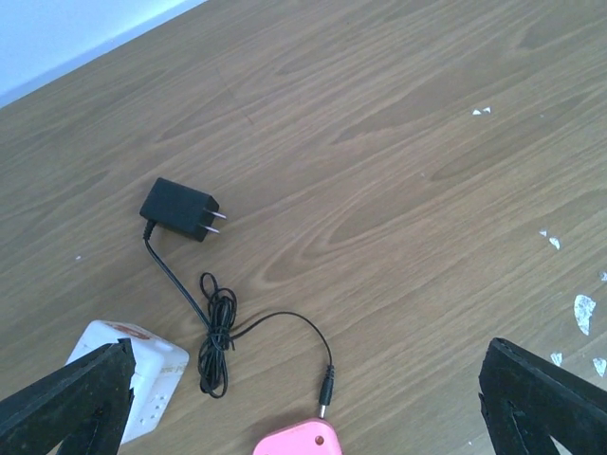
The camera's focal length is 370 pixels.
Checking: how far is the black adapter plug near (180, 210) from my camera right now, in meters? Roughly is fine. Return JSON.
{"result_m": 0.29}
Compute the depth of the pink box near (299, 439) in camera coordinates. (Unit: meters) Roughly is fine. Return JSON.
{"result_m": 0.24}
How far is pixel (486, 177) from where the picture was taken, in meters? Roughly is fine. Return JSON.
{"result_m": 0.30}
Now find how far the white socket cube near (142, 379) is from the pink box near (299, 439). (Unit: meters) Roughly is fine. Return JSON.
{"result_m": 0.11}
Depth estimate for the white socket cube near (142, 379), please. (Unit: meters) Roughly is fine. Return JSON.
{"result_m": 0.22}
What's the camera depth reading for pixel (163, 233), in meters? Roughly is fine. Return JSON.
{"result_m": 0.31}
